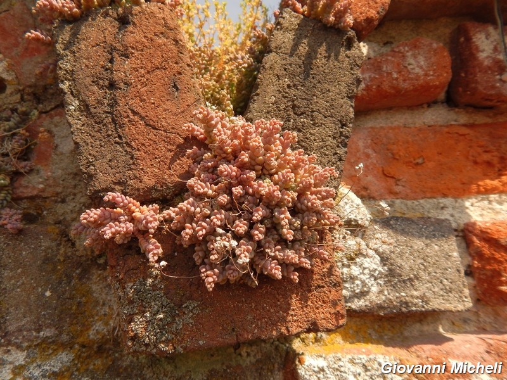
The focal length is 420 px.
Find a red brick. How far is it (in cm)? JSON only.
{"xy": [216, 306], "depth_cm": 23.2}
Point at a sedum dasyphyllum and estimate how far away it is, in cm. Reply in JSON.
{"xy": [235, 204], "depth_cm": 23.6}
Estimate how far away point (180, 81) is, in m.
0.259
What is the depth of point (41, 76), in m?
0.295
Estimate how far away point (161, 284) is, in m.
0.235
